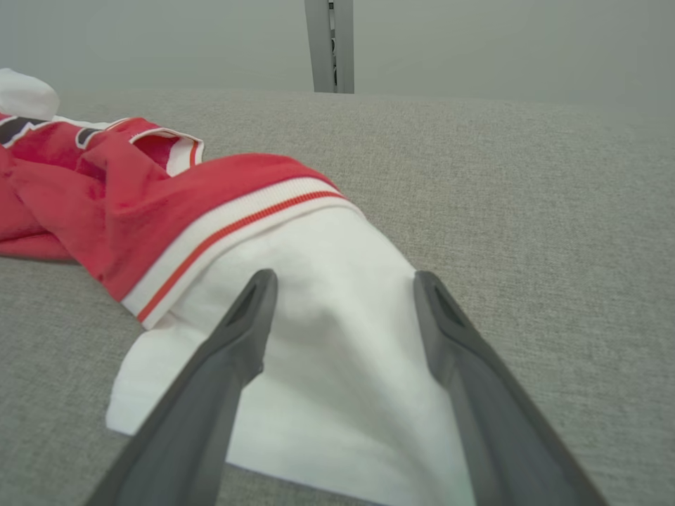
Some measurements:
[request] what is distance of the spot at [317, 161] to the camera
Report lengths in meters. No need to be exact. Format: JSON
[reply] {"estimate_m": 0.23}
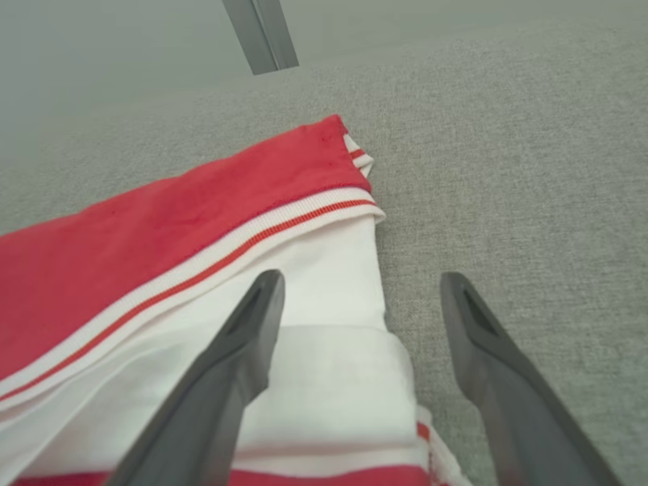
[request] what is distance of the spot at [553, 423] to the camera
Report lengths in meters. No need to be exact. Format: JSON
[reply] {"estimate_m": 0.06}
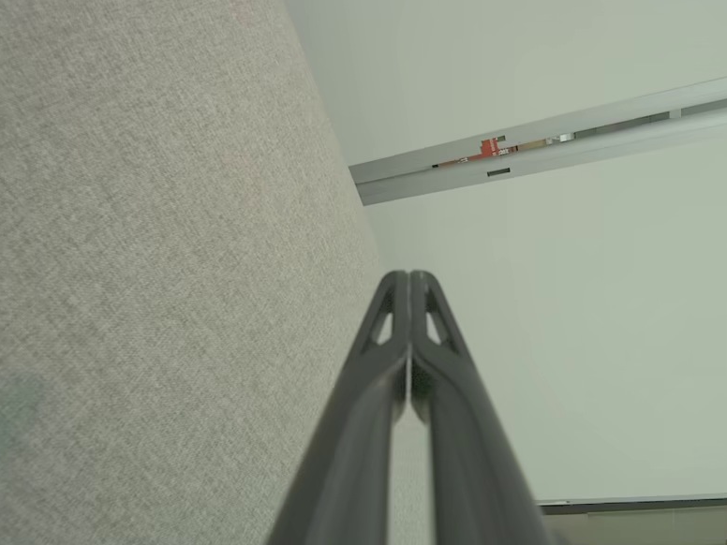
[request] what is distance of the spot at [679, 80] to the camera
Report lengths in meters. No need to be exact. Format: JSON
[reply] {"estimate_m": 0.55}
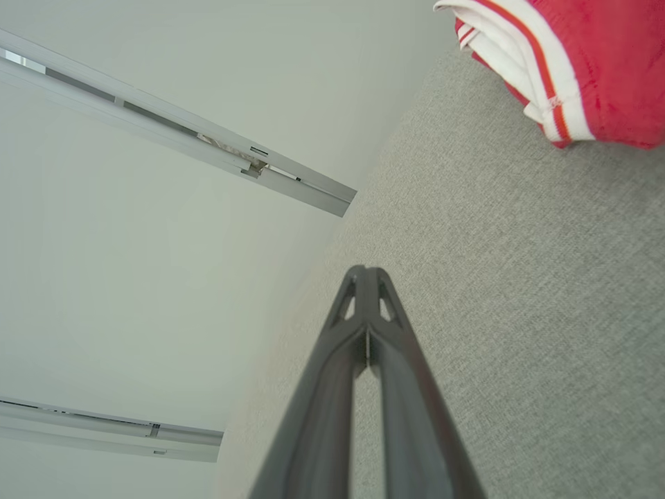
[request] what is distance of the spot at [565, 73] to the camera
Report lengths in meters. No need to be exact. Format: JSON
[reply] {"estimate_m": 0.12}
